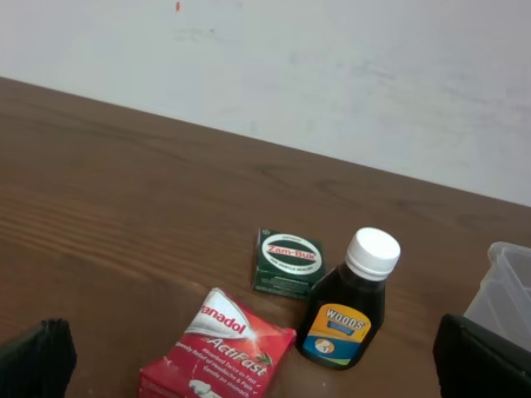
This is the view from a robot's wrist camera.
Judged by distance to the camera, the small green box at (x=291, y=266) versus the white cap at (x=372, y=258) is farther.
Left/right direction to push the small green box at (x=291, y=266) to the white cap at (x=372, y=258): right.
